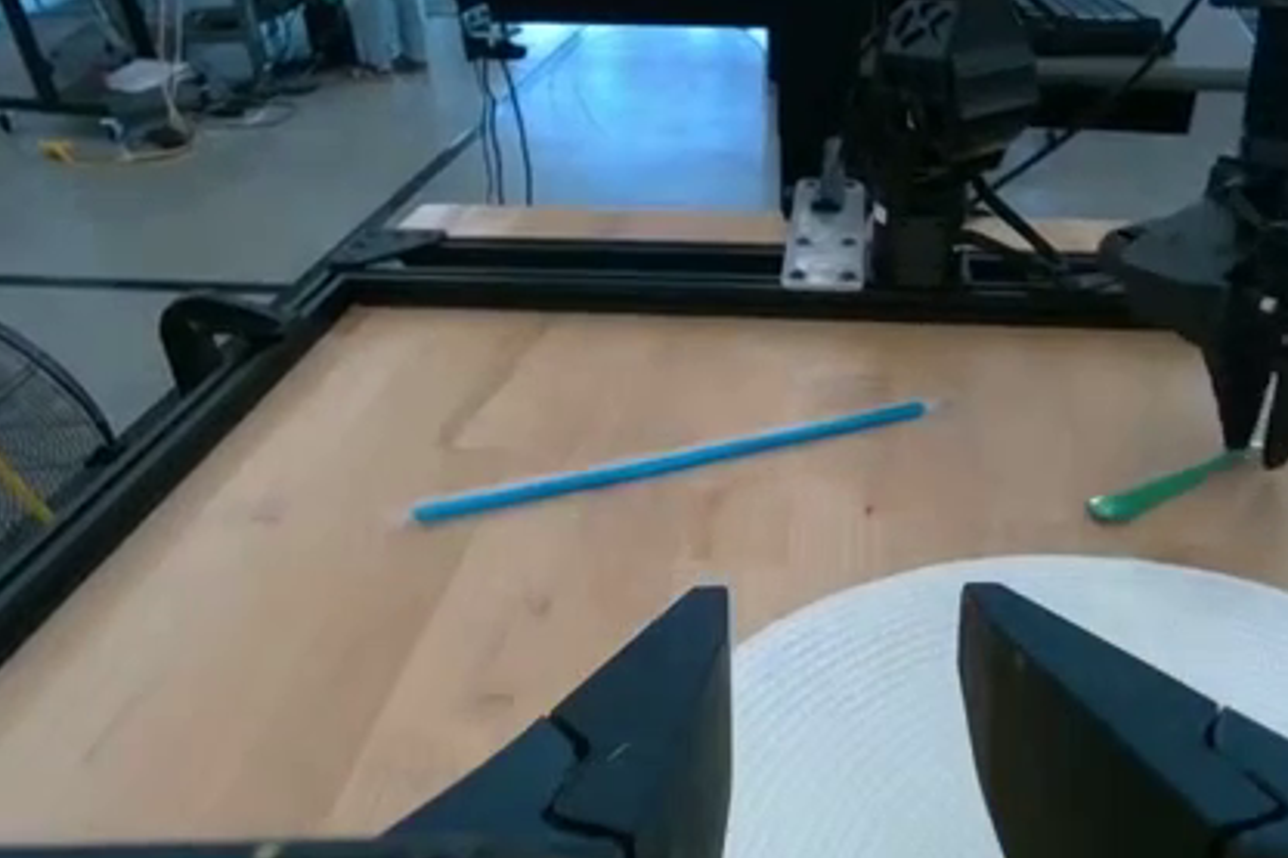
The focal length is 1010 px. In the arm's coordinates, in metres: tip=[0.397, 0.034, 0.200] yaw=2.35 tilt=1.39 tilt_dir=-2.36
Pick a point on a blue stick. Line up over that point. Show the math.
Blue stick: at (444, 509)
Going straight down, the gripper lands: below the image
Gap right in the image ≈ -0.153 m
Gap up in the image ≈ 0.297 m
Image right, in the arm's axes = (cos(yaw), sin(yaw)) = (cos(2.35), sin(2.35)) = (-0.703, 0.711)
Image up, in the arm's axes = (-sin(yaw), cos(yaw)) = (-0.711, -0.703)
Move = gap right · image right + gap up · image up = -0.153 · (-0.703, 0.711) + 0.297 · (-0.711, -0.703) = (-0.104, -0.318) m
Goal = tip + move = (0.397, 0.034) + (-0.104, -0.318) = (0.293, -0.284) m
Distance to move = √((-0.104)² + (-0.318)²) = 0.335 m
Lined up before the move (within 0.02 m)? 0.335 ≥ 0.02, so no
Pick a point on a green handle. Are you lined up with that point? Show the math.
Green handle: at (1119, 509)
Going straight down, the gripper lands: below the image
Gap right in the image ≈ 0.154 m
Gap up in the image ≈ 0.292 m
Image right, in the arm's axes = (cos(yaw), sin(yaw)) = (cos(2.35), sin(2.35)) = (-0.703, 0.711)
Image up, in the arm's axes = (-sin(yaw), cos(yaw)) = (-0.711, -0.703)
Move = gap right · image right + gap up · image up = 0.154 · (-0.703, 0.711) + 0.292 · (-0.711, -0.703) = (-0.316, -0.096) m
Goal = tip + move = (0.397, 0.034) + (-0.316, -0.096) = (0.081, -0.062) m
Distance to move = √((-0.316)² + (-0.096)²) = 0.330 m
Lined up (within 0.02 m)? 0.330 ≥ 0.02, so no
